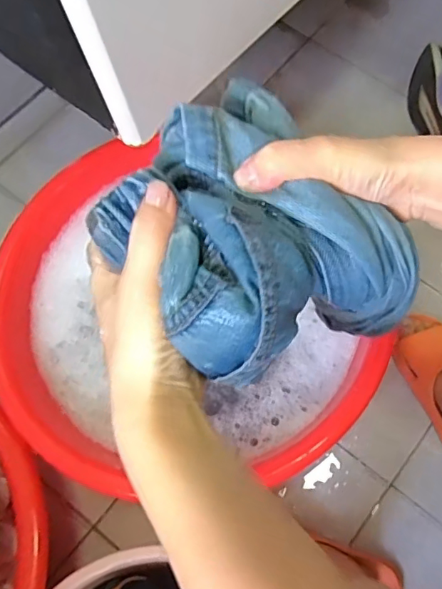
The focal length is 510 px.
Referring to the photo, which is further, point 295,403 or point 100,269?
point 295,403

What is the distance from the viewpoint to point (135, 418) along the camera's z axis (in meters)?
0.270

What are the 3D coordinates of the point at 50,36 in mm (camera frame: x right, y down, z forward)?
(-145, -226, 501)

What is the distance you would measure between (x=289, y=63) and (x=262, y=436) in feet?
2.227

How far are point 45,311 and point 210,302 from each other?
20.81 inches

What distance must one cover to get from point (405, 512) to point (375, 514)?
4.3 cm

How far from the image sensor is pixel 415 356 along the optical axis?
27.68 inches

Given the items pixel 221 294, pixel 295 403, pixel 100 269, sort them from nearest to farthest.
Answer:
pixel 221 294 → pixel 100 269 → pixel 295 403

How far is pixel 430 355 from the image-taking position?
0.699 metres

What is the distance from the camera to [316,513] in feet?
2.177

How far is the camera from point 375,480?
680 millimetres

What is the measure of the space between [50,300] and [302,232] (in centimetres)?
53.0

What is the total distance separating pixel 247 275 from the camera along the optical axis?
252mm

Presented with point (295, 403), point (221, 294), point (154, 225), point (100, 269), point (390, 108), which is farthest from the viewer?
point (390, 108)

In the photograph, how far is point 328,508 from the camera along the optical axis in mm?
667

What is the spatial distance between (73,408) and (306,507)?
0.338m

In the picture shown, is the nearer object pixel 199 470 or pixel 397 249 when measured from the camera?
pixel 199 470

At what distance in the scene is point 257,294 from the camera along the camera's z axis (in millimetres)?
250

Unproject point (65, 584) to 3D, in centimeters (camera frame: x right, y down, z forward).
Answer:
(-16.7, 32.5, 57.5)

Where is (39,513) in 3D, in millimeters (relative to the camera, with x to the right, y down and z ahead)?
(-203, 256, 607)

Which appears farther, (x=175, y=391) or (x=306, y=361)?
(x=306, y=361)

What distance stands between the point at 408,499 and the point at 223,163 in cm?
58.7

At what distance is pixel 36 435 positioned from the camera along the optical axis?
2.030 feet
